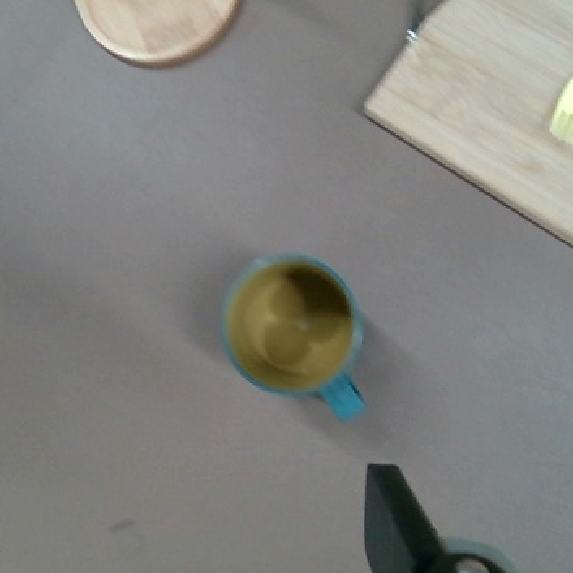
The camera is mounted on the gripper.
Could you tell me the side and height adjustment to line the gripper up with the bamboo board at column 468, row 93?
right: 18.6 centimetres, up: 15.7 centimetres
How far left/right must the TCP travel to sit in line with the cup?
right: 5.9 centimetres
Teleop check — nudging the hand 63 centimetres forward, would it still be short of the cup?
no
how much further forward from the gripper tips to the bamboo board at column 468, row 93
29.6 centimetres
